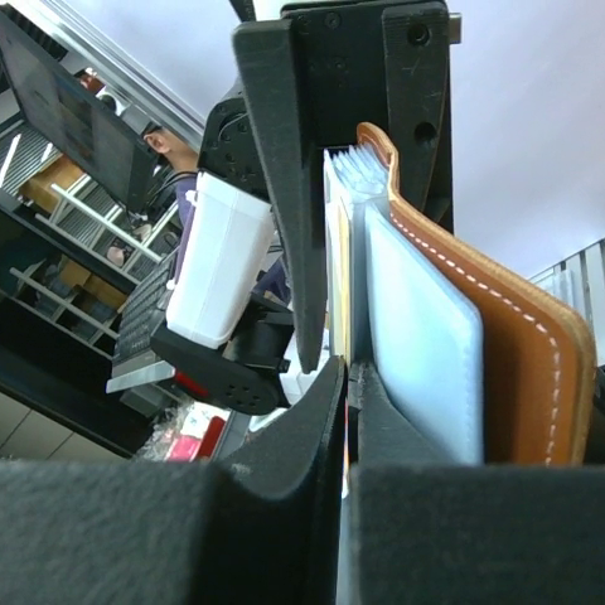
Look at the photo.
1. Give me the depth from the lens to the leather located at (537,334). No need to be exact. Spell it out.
Seventy-nine millimetres.
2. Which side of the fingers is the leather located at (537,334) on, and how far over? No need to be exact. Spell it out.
Right by thirty millimetres.
